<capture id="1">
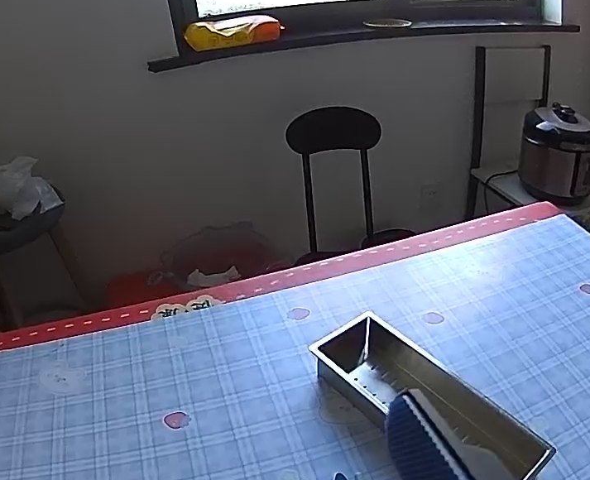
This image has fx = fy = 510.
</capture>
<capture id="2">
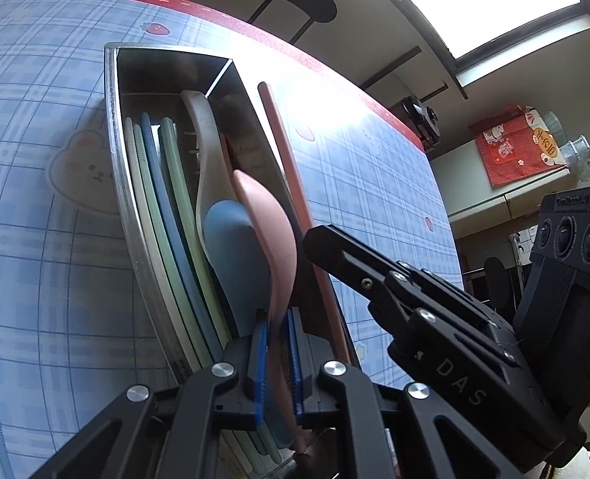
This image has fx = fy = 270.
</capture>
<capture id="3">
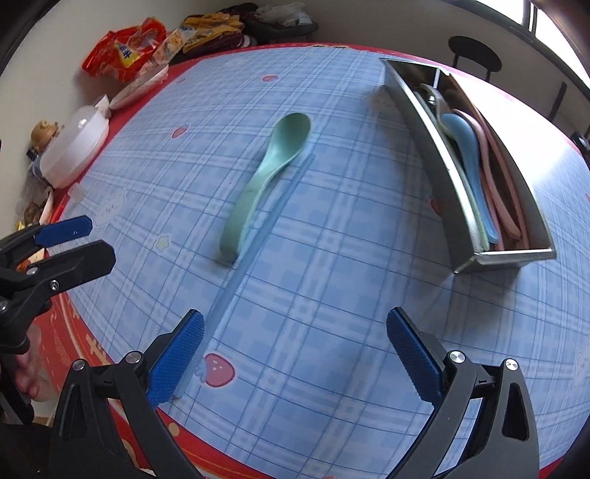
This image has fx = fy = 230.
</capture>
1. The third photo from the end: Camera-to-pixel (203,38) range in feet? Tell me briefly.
I'd estimate 4.0 ft.
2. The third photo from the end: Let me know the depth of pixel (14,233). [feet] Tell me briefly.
Pixel (14,233) sits about 3.2 ft away.
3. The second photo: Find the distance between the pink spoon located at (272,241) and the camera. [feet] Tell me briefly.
Looks like 0.4 ft.
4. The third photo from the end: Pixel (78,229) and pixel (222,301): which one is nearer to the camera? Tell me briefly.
Pixel (222,301) is in front.
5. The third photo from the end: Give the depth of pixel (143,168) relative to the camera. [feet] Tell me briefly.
Roughly 4.3 ft.
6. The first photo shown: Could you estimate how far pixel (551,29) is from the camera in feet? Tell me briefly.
5.2 ft, roughly.
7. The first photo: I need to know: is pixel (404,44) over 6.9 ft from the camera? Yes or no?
No.
